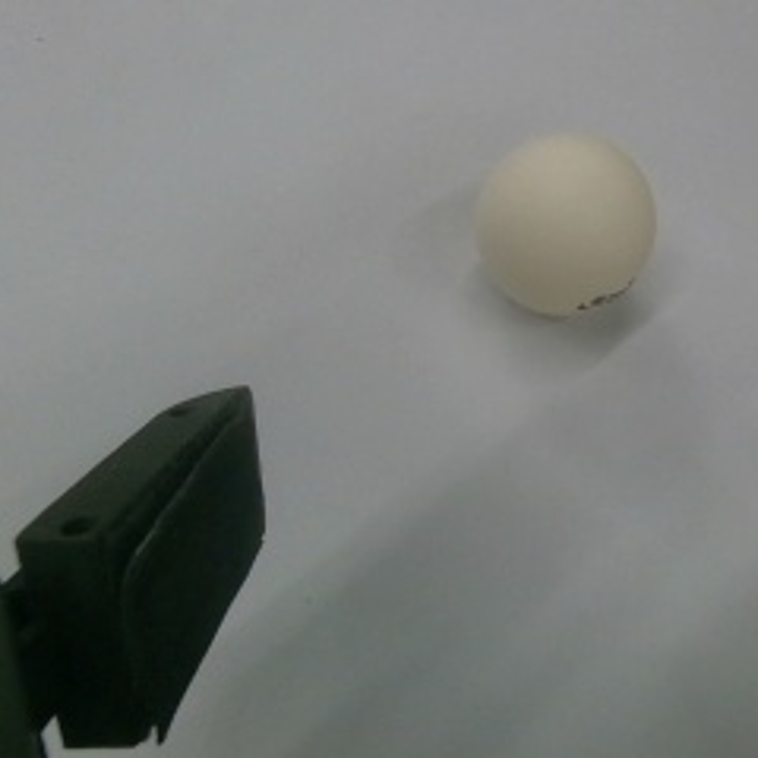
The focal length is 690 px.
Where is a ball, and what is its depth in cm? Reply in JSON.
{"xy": [566, 222], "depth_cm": 13.9}
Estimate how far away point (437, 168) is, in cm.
19.0
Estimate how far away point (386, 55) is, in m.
0.21
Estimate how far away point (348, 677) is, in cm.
12.4
